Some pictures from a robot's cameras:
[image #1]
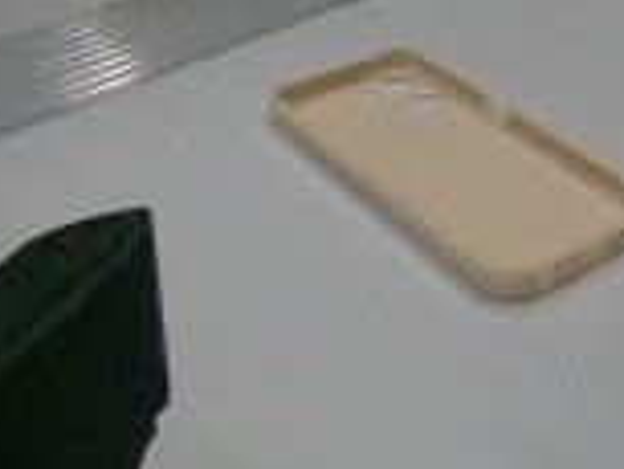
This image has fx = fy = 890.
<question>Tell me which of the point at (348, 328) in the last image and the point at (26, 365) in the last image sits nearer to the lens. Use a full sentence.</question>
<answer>Of the point at (348, 328) in the last image and the point at (26, 365) in the last image, the camera is closer to the point at (26, 365) in the last image.</answer>
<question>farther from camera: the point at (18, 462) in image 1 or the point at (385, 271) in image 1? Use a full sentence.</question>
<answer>Ranking the point at (18, 462) in image 1 and the point at (385, 271) in image 1 by depth, the farther comes out as the point at (385, 271) in image 1.</answer>
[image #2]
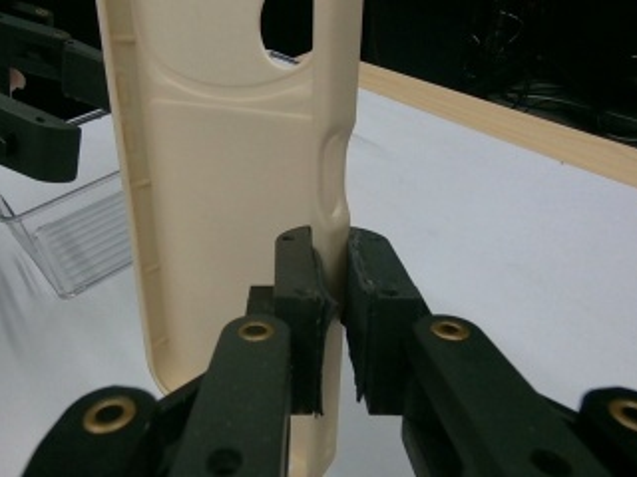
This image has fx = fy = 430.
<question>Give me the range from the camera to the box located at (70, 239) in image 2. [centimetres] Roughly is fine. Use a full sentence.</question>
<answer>The camera depth at the box located at (70, 239) in image 2 is 32 cm.</answer>
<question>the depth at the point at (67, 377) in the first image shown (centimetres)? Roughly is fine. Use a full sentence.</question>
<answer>The z-distance from the camera to the point at (67, 377) in the first image shown is 7 cm.</answer>
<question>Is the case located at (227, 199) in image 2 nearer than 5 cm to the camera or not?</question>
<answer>No</answer>
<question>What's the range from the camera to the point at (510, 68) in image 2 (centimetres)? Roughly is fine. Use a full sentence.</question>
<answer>The range from the camera to the point at (510, 68) in image 2 is 177 cm.</answer>
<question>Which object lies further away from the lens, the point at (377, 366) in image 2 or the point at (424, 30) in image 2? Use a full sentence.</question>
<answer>Between the point at (377, 366) in image 2 and the point at (424, 30) in image 2, the one lying at greater depth is the point at (424, 30) in image 2.</answer>
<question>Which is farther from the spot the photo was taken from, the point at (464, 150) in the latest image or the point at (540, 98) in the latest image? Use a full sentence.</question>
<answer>Ranking the point at (464, 150) in the latest image and the point at (540, 98) in the latest image by depth, the farther comes out as the point at (540, 98) in the latest image.</answer>
